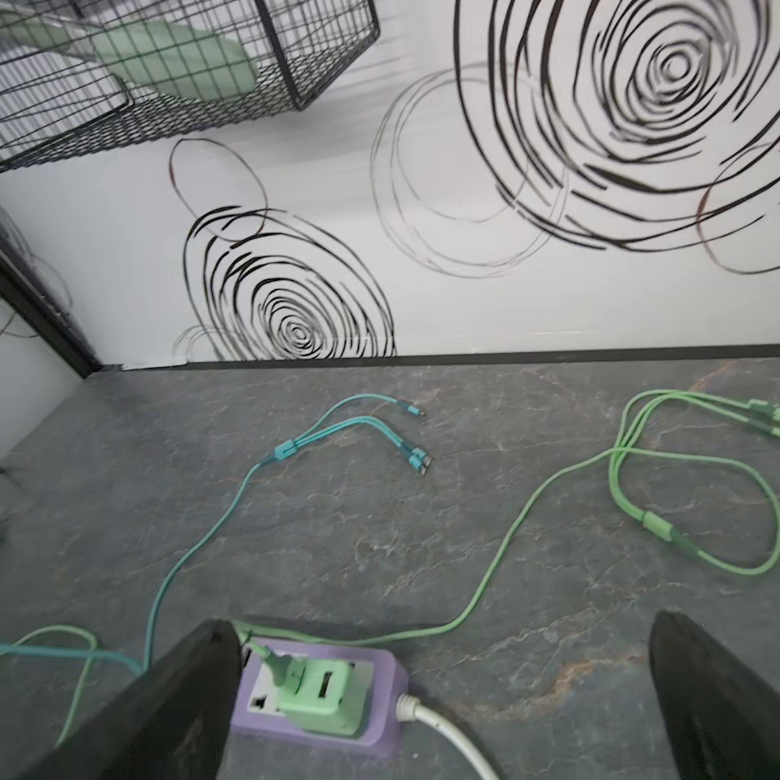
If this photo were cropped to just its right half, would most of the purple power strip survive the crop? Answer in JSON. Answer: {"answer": "no"}
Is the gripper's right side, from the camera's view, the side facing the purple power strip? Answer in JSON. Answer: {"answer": "no"}
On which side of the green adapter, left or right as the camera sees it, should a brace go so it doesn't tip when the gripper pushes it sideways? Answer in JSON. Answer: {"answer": "left"}
